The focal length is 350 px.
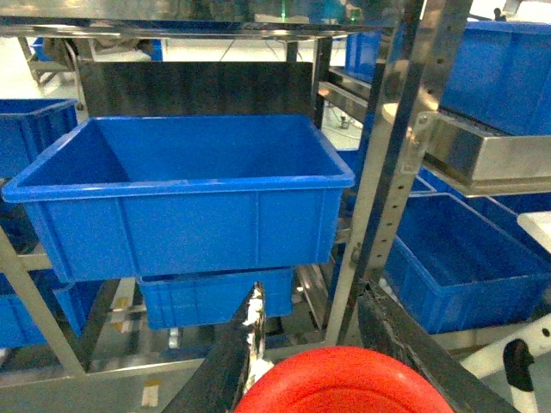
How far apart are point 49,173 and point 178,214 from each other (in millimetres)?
212

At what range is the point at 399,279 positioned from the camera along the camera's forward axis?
3.144ft

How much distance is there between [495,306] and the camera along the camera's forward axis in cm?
86.1

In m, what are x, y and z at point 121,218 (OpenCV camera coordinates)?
(-0.217, 0.006, 0.468)

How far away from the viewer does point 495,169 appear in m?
0.550

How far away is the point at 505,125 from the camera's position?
1.993 ft

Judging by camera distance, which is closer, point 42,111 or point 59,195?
point 59,195

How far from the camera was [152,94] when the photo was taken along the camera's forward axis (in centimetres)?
70.3

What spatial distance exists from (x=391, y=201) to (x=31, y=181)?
24.66 inches

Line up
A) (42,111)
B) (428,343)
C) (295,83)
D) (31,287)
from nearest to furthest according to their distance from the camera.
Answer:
1. (428,343)
2. (31,287)
3. (295,83)
4. (42,111)

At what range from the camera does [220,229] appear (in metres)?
0.509

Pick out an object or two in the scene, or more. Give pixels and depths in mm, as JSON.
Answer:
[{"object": "large blue container", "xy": [185, 224], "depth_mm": 494}, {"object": "red button", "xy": [344, 385], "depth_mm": 66}]

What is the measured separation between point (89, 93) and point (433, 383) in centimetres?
79.2

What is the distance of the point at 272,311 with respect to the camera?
0.980 meters

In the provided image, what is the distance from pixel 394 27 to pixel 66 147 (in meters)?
0.559

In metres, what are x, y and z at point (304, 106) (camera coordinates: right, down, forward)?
(0.048, -0.239, 0.770)

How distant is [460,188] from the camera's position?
1.909ft

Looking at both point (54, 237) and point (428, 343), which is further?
point (54, 237)
